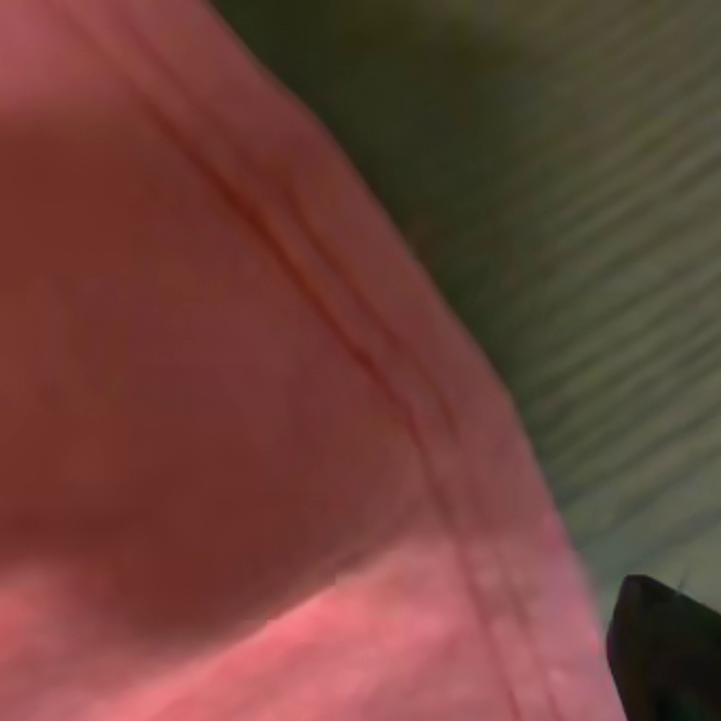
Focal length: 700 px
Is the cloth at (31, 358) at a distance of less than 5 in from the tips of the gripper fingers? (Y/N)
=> Y
